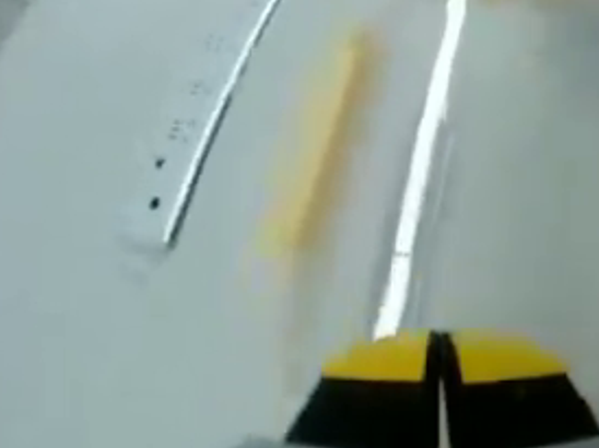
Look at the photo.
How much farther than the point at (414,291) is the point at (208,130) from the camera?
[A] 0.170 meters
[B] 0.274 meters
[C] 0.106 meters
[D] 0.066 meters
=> C
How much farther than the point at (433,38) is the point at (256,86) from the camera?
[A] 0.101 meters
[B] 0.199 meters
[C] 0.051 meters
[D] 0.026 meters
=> C
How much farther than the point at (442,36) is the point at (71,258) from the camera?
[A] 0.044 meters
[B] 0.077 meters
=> B
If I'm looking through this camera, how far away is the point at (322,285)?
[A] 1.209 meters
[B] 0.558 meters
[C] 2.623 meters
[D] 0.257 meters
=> D
